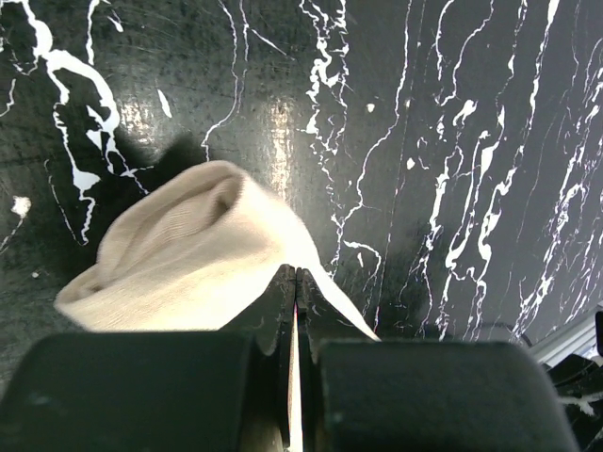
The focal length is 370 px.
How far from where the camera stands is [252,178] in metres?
0.151

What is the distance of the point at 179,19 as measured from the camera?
0.420 feet

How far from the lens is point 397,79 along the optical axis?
192 mm

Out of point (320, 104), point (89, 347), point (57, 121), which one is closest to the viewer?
point (89, 347)

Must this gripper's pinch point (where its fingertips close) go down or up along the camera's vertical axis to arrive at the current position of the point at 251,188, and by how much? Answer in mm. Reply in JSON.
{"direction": "up", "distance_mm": 36}

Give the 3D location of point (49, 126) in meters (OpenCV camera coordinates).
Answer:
(-0.083, -0.034, 0.119)

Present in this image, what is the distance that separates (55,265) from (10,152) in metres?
0.042

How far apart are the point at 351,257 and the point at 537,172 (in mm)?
205

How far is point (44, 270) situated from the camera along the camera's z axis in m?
0.132

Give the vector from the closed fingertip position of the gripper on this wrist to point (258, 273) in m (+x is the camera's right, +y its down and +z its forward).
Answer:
(-0.017, 0.000, 0.008)

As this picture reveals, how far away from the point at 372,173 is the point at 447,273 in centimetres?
12.8

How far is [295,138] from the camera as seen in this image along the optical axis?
0.560 ft

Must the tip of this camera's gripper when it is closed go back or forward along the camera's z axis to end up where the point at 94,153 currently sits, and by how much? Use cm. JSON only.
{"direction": "back", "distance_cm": 2.1}

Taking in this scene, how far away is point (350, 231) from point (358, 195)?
0.021 meters

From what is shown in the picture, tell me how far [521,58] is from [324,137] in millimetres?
166

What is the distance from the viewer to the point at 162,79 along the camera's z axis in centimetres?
13.2

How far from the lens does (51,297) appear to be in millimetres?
137

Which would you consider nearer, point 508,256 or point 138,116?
point 138,116

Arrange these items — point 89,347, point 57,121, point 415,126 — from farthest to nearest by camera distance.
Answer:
point 415,126, point 57,121, point 89,347

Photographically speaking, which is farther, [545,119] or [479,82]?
[545,119]

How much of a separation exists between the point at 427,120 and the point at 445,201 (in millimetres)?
64

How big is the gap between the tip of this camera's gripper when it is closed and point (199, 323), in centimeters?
4.6

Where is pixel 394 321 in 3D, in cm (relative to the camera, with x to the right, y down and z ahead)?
(6.7, 6.8, 26.9)

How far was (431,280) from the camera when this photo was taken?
0.278 meters

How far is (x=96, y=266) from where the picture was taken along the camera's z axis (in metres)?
0.140

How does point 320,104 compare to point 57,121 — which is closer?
point 57,121

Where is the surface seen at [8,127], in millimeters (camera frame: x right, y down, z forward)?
(-92, -32, 113)
